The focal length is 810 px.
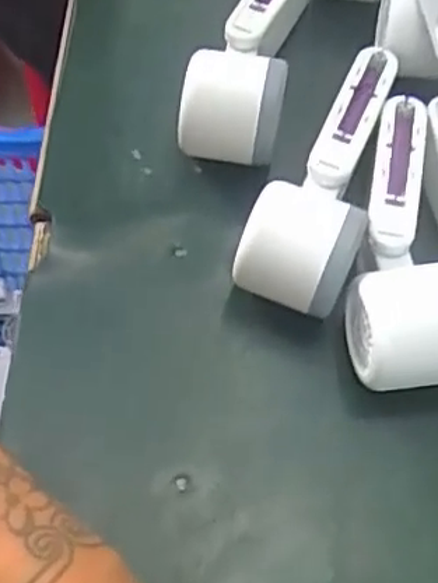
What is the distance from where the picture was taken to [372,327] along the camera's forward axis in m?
0.393

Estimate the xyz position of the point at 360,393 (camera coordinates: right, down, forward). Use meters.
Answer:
(0.070, 0.051, 0.409)

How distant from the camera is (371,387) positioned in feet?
1.329

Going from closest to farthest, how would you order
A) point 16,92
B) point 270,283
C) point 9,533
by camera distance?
point 9,533
point 270,283
point 16,92

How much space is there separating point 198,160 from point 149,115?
0.045 meters

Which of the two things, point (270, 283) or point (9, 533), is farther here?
point (270, 283)

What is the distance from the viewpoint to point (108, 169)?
1.598ft

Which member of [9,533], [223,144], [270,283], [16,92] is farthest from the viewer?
[16,92]

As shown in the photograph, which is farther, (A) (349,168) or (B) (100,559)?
(A) (349,168)

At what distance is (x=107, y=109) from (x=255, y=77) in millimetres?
105

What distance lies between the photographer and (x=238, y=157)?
467 millimetres

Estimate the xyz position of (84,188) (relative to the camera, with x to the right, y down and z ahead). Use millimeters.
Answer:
(-80, -61, 483)

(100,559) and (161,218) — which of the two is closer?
(100,559)

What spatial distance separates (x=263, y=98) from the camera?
44.7cm

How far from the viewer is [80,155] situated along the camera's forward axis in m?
0.497

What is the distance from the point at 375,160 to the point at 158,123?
0.423 ft

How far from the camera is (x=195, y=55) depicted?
0.451m

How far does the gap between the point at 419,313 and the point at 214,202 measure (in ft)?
0.455

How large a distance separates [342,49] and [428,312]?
244mm

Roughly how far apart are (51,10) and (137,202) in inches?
16.25

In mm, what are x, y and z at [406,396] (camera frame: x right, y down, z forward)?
(92, 52, 410)

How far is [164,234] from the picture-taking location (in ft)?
1.505

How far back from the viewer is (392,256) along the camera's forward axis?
1.365 feet
